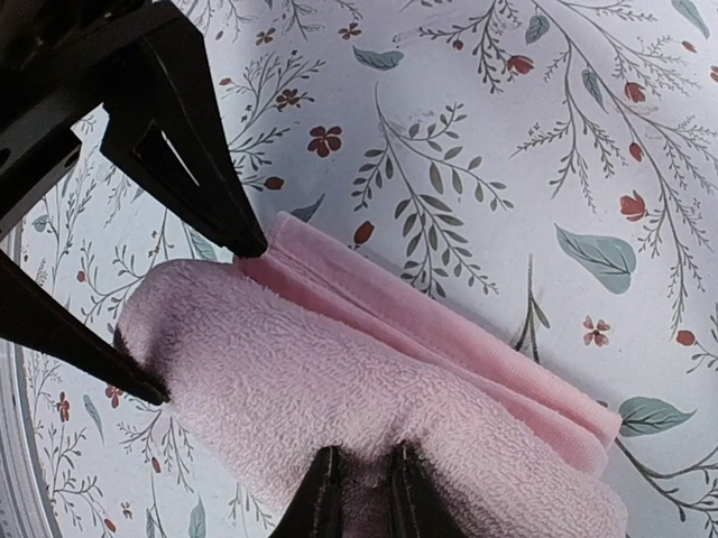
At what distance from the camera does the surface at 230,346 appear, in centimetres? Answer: ~9.2 cm.
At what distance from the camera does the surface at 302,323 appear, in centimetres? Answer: ~10.0 cm.
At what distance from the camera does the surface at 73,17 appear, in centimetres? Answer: ~6.5 cm.
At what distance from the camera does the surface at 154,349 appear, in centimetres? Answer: ~9.4 cm.
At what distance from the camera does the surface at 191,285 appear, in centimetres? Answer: ~10.1 cm.
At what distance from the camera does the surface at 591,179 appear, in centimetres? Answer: ~12.3 cm.
